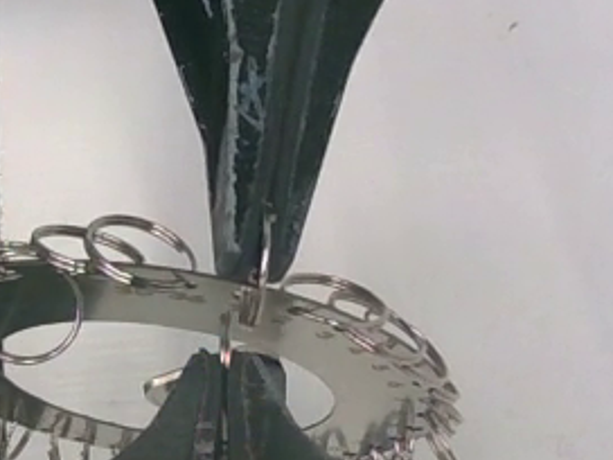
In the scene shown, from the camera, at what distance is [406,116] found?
44.3 cm

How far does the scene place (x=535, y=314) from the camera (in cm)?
40.0

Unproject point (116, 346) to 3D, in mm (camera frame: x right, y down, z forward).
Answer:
(-80, 48, 359)

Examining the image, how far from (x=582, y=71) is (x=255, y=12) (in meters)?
0.366

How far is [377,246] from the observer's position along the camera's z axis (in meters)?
0.405

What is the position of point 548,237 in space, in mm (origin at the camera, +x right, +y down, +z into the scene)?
(112, 4, 420)

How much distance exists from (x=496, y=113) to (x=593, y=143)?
50mm

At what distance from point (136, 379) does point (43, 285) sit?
190mm

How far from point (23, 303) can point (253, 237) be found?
0.184 ft

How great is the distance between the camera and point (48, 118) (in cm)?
41.4

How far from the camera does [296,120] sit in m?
0.149

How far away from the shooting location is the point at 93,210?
39.2 centimetres

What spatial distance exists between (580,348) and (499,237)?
6.1 centimetres

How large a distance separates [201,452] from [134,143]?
0.329 meters

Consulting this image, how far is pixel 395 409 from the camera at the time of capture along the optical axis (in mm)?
198

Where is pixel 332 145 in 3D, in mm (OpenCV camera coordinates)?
(12, -40, 429)

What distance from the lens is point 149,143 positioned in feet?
1.361

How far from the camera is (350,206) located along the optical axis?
0.414 metres
